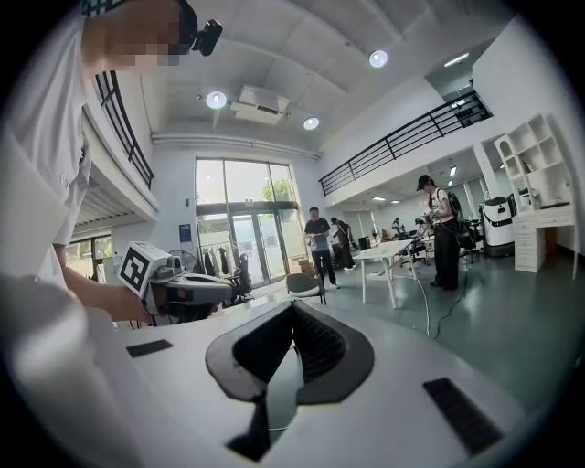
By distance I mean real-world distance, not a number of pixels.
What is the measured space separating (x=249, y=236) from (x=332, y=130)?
5127 millimetres

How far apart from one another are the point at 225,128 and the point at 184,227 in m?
3.465

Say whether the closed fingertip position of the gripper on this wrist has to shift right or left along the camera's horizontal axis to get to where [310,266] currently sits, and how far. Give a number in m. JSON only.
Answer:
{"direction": "right", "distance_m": 0.498}

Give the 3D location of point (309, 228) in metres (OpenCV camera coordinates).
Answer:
(0.309, -0.116, 2.691)

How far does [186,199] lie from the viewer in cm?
311.7

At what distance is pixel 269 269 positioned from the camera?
4.323m

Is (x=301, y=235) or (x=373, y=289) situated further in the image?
(x=301, y=235)

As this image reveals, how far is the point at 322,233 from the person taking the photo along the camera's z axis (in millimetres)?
2616

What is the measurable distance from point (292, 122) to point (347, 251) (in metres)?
5.118

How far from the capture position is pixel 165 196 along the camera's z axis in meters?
2.807

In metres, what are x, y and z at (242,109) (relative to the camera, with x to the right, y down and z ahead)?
(-1.436, -3.529, 3.001)

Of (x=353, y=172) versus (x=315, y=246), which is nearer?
(x=315, y=246)

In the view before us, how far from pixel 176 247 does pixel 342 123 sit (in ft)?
21.832

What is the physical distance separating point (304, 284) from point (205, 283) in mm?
1608

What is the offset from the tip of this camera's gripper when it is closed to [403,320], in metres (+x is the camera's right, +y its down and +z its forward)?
(1.245, 0.921, 1.060)

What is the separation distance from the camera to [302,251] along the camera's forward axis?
4961mm

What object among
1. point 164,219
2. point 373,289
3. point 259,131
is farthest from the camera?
point 259,131

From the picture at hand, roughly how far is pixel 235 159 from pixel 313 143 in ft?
11.438

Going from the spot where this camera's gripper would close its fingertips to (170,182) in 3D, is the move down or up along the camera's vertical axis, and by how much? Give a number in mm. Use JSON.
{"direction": "up", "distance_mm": 1453}

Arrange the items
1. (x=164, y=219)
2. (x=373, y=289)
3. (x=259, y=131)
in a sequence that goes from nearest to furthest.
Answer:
(x=373, y=289)
(x=164, y=219)
(x=259, y=131)

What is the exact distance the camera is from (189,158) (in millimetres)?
3251

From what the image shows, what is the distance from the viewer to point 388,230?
6.711 m

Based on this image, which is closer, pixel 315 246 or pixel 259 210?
pixel 315 246

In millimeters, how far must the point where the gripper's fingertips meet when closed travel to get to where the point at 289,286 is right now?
1754

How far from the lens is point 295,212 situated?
517.7 centimetres

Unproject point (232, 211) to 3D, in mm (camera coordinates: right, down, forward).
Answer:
(-1846, -680, 3977)

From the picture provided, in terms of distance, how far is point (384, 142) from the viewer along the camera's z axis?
3272mm
